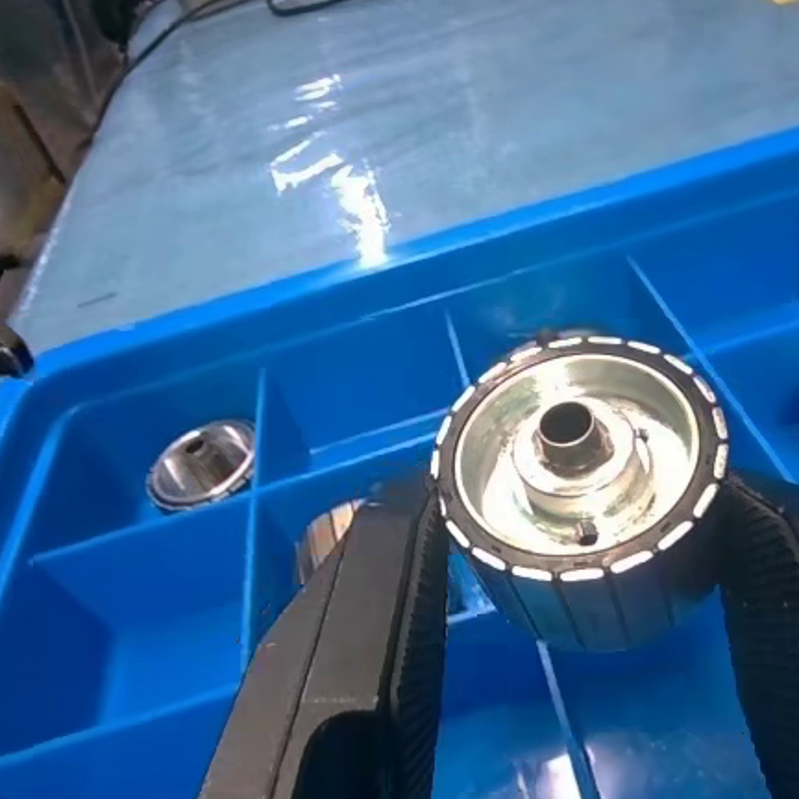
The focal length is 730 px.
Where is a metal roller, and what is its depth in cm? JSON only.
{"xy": [581, 483], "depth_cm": 8.6}
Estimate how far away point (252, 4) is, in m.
0.720
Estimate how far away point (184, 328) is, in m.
0.179
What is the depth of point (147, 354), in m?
0.179
